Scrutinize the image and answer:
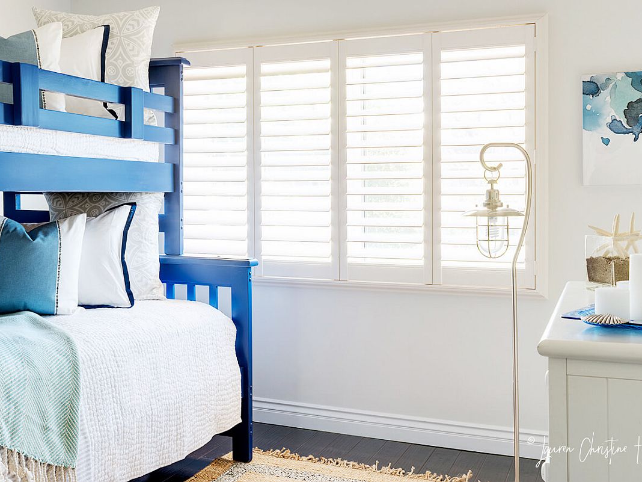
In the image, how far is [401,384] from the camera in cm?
302

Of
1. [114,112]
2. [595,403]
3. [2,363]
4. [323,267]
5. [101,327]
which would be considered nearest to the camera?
[595,403]

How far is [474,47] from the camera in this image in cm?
277

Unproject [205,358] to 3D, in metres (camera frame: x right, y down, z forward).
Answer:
(-0.44, 0.45, 2.48)

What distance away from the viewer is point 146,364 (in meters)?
2.17

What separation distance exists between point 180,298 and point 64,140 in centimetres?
145

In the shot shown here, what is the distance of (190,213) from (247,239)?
0.35 meters

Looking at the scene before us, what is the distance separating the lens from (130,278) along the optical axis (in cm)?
267

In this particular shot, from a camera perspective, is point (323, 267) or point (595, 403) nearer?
point (595, 403)

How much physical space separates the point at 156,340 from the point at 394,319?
3.91 ft

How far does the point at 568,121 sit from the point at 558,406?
1.89 m

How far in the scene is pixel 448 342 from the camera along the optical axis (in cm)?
293

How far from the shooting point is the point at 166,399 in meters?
2.23

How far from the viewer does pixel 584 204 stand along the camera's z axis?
2.67m

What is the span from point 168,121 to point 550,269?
1.78m

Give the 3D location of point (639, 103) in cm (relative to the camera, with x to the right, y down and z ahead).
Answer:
(125, -54, 254)

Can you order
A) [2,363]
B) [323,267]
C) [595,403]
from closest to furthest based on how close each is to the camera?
[595,403] → [2,363] → [323,267]

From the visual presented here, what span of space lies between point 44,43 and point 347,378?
1936mm

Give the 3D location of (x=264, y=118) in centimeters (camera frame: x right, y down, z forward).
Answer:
(-27, -60, 317)

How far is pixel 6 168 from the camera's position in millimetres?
1942

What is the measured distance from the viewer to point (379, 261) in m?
3.00

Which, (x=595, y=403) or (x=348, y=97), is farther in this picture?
(x=348, y=97)

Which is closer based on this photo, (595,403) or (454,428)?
(595,403)
